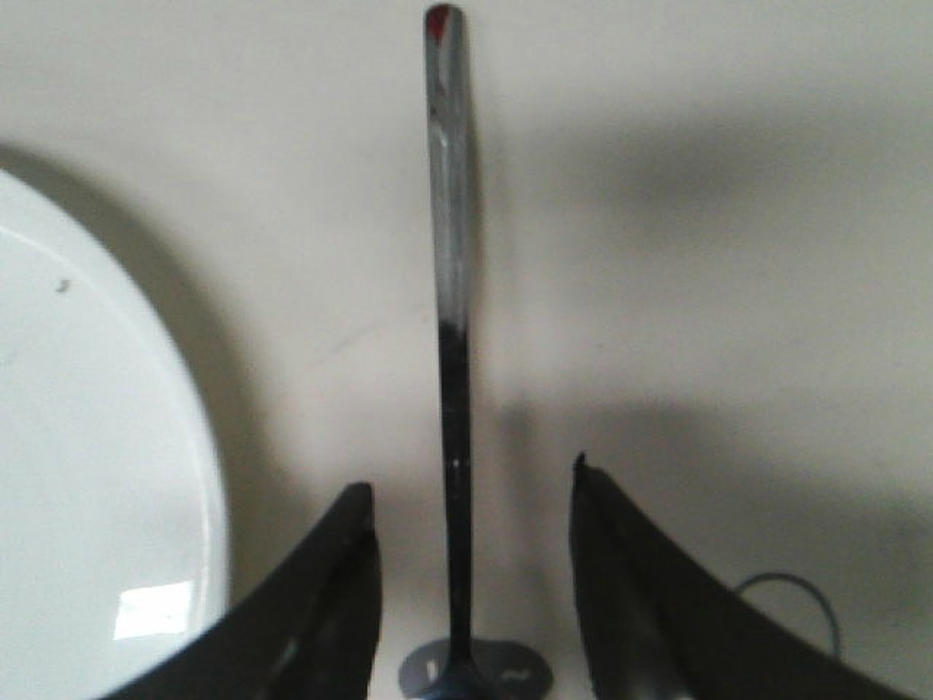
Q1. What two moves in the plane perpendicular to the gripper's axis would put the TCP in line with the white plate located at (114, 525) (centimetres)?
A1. left: 8.0 and down: 2.5

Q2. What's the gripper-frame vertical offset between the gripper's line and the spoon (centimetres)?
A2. up: 6.4

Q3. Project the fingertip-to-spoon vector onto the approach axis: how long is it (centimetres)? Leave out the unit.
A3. 7.0

